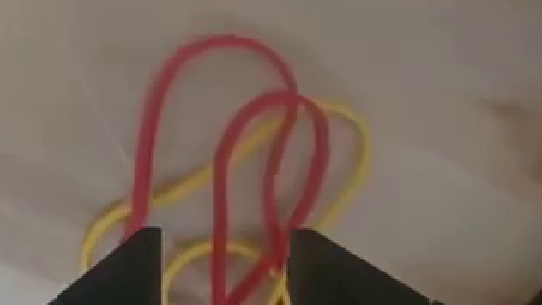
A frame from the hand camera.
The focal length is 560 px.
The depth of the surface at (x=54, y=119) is 11 cm.
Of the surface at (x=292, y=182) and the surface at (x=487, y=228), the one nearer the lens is the surface at (x=292, y=182).
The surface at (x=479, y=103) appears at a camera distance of 14 cm.
